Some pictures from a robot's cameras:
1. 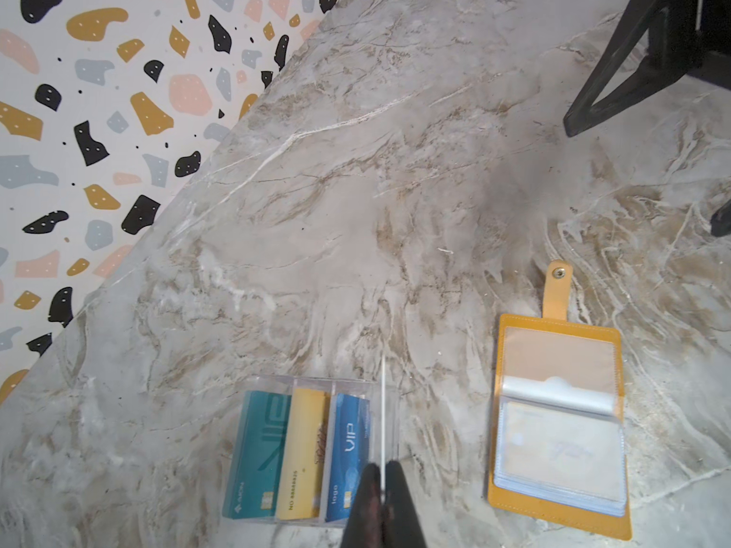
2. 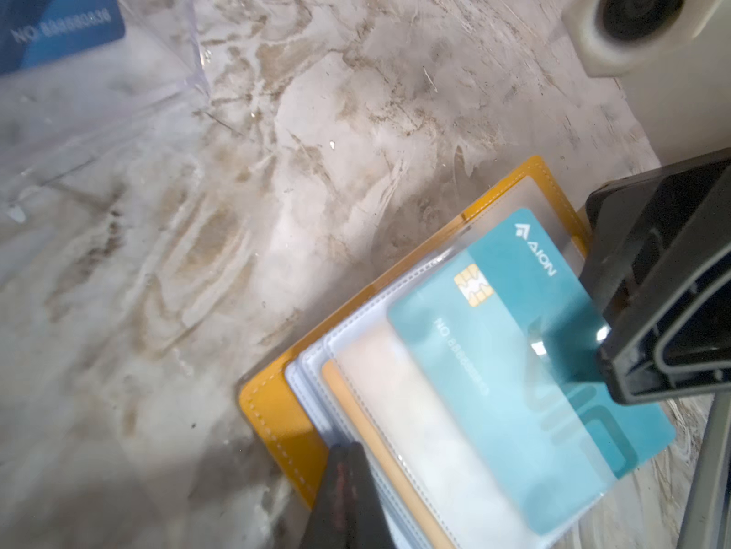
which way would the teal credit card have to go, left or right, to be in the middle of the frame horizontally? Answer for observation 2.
left

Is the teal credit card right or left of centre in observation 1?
left

